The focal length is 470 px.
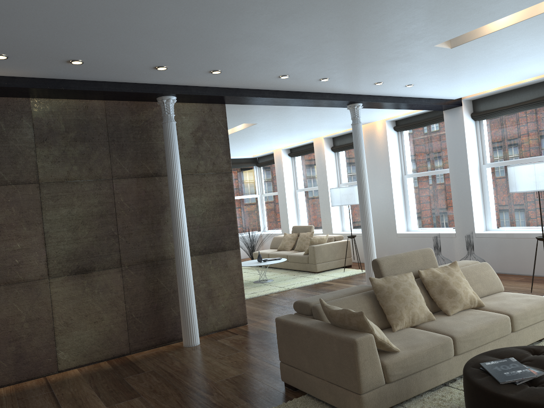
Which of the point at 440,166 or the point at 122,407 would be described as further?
the point at 440,166

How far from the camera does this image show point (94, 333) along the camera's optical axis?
515cm

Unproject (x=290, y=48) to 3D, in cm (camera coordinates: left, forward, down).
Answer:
(-17, 447, -148)

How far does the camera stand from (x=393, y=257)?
4.42 m

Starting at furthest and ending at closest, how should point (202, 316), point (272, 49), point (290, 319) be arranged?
point (202, 316) > point (272, 49) > point (290, 319)

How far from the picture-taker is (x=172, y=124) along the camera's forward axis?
545 cm

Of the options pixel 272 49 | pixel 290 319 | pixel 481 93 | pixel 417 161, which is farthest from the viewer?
pixel 417 161

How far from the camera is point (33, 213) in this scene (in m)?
4.90

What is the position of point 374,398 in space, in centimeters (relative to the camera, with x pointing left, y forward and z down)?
(-70, 320, 132)

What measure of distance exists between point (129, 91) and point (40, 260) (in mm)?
2002

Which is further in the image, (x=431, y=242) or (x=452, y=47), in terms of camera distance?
(x=431, y=242)

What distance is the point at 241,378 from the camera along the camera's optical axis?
426 centimetres

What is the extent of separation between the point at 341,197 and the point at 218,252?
387cm

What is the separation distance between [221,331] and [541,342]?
3.53 meters

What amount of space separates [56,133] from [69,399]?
269 cm

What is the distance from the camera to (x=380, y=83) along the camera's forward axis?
6283mm

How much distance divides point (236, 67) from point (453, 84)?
11.8 feet

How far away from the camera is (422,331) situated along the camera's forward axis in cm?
382

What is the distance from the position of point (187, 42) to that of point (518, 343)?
389 cm

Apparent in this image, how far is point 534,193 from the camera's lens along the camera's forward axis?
758 centimetres

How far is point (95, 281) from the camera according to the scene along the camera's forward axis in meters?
5.19

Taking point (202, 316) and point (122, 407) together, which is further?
point (202, 316)

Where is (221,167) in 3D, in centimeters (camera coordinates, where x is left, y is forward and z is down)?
(65, 609, -48)
